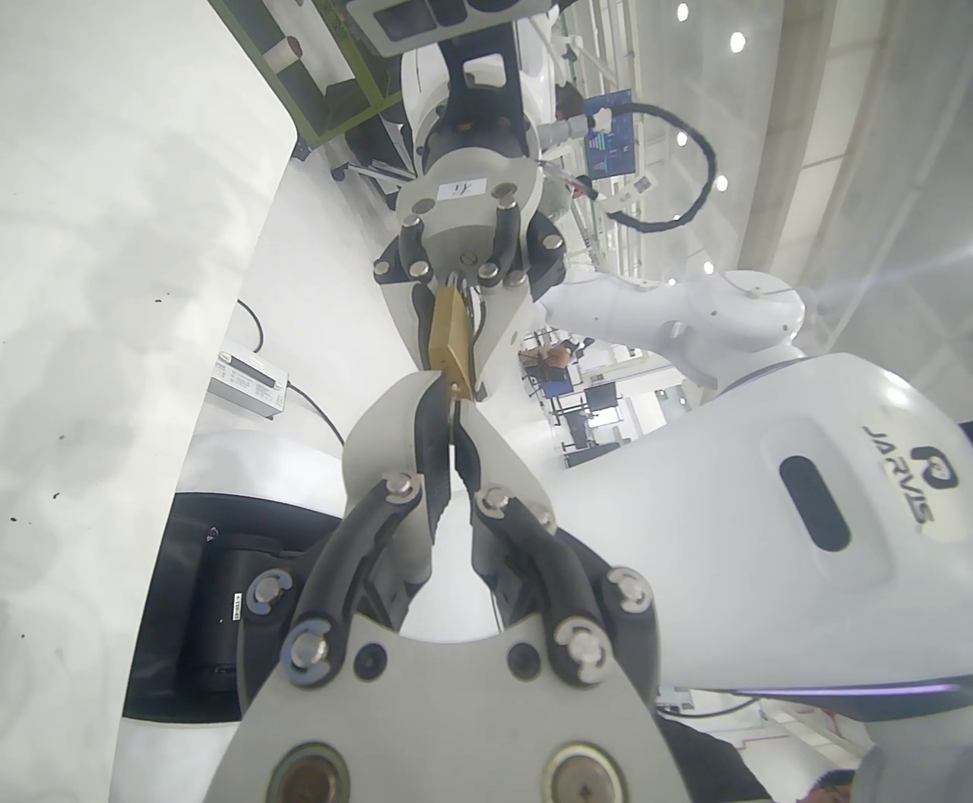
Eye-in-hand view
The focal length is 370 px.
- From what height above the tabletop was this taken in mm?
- 263 mm
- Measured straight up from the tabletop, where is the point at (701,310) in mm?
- 412 mm
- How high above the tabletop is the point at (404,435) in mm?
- 214 mm
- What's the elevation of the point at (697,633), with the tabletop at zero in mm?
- 296 mm
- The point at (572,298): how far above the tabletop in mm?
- 276 mm
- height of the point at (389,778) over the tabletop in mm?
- 226 mm
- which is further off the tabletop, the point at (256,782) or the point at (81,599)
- the point at (256,782)
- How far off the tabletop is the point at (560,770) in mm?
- 247 mm
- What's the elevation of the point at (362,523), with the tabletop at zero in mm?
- 209 mm
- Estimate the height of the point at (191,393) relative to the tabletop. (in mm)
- 0 mm
